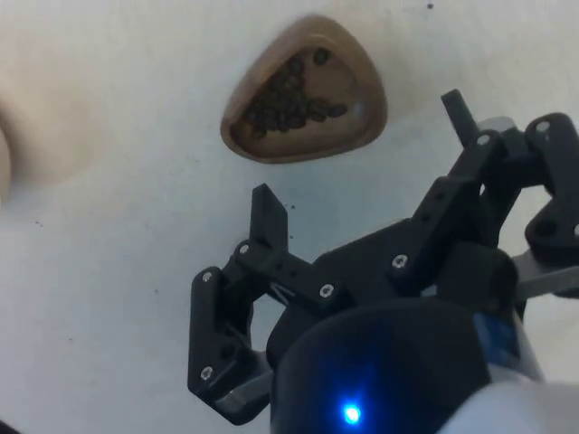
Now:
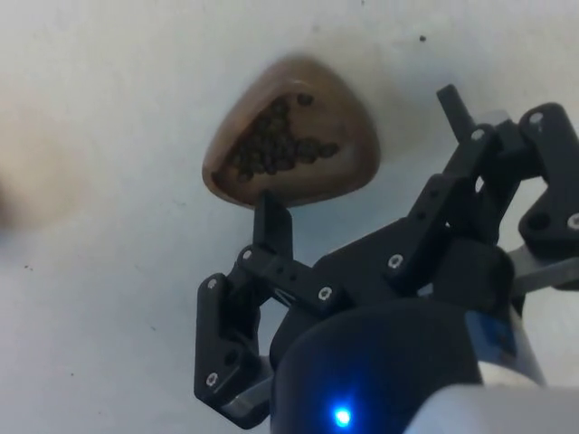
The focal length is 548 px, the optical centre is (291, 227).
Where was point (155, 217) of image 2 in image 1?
[168, 174]
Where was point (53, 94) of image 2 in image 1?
[84, 46]
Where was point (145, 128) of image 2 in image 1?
[167, 83]
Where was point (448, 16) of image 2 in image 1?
out of view
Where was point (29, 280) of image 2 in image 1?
[37, 236]
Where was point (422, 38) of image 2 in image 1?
[429, 5]
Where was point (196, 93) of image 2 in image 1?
[219, 50]
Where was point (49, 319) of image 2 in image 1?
[52, 278]
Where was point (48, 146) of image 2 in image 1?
[72, 97]
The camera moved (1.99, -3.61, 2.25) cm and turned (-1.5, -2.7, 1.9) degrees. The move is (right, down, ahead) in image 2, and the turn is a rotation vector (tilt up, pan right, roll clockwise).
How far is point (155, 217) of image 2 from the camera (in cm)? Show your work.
In image 1: (168, 174)
Lens distortion: small
With the camera's turn undone = (168, 174) rotated by (1.5, 2.7, -1.9) degrees = (193, 164)
Shift in y = 164 - 217 = -53 px
Pixels from centre = 164 - 227 = -63 px
Depth = (focal length · move down - pixels from centre · move ahead) / shift = (548 · (-3.61) - (-63) · 2.25) / (-53) = (-1978.28 - (-141.75)) / (-53) = -1836.53 / (-53) = 34.7 cm
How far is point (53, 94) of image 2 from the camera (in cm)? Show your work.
In image 1: (84, 46)
Lens distortion: small
With the camera's turn undone = (84, 46) rotated by (1.5, 2.7, -1.9) degrees = (105, 40)
Shift in y = 40 - 94 = -54 px
Pixels from centre = 40 - 227 = -187 px
Depth = (focal length · move down - pixels from centre · move ahead) / shift = (548 · (-3.61) - (-187) · 2.25) / (-54) = (-1978.28 - (-420.75)) / (-54) = -1557.53 / (-54) = 28.8 cm
